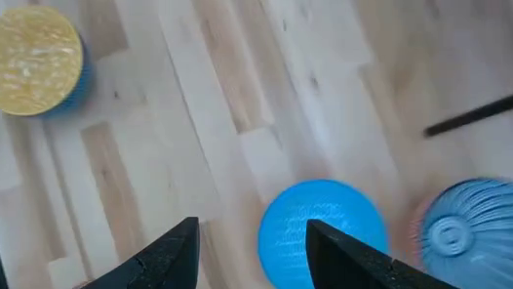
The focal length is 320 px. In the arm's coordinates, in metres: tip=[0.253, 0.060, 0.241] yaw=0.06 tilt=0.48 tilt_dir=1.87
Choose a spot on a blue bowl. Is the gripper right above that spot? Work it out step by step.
Blue bowl: at (287, 238)
Going straight down, the gripper lands at: (262, 219)
Gap right in the picture ≈ 0.023 m
Gap up in the picture ≈ -0.017 m
Picture right, in the arm's axes = (cos(yaw), sin(yaw)) = (cos(0.06), sin(0.06)) = (0.998, 0.060)
Picture up, in the arm's axes = (-sin(yaw), cos(yaw)) = (-0.060, 0.998)
Move = gap right × picture right + gap up × picture up = 0.023 × (0.998, 0.060) + (-0.017) × (-0.060, 0.998) = (0.024, -0.016) m
Target = tip + move = (0.253, 0.060) + (0.024, -0.016) = (0.277, 0.044) m
Length of the move = √(0.024² + (-0.016)²) = 0.029 m
Lined up (within 0.02 m)? 0.029 ≥ 0.02, so no
